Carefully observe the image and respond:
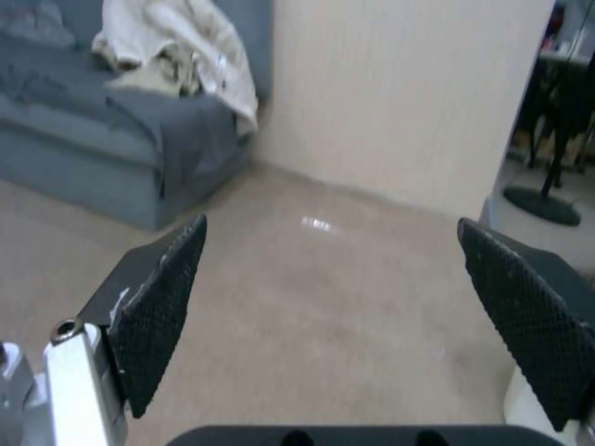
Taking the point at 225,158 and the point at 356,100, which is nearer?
the point at 225,158

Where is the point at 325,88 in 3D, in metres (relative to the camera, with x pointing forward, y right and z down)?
(1.422, 0.137, -0.485)

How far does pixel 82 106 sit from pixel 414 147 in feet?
4.244

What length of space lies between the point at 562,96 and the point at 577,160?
5.104 ft

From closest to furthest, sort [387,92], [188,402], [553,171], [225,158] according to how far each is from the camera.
[188,402]
[225,158]
[387,92]
[553,171]

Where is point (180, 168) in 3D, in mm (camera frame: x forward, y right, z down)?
(923, -356, -131)

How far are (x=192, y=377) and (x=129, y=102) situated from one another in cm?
63.1

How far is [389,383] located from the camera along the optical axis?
0.653 metres

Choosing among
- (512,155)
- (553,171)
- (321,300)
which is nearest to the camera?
(321,300)

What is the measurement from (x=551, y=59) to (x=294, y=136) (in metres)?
2.006

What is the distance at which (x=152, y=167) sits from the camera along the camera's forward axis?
87.4 cm

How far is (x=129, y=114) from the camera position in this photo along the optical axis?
0.831 metres

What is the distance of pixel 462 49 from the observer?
1269 mm

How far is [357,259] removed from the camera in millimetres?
1019

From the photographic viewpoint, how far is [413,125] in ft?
4.571

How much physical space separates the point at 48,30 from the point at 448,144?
1.841m

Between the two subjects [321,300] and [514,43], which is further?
[514,43]

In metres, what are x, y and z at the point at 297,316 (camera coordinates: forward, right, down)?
(0.756, 0.001, 0.169)

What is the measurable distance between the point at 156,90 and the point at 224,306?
0.635 metres

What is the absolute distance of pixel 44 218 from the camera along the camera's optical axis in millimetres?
906

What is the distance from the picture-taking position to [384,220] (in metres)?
1.293

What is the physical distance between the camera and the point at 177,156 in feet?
2.951

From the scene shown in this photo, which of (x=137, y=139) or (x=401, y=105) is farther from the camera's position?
(x=401, y=105)
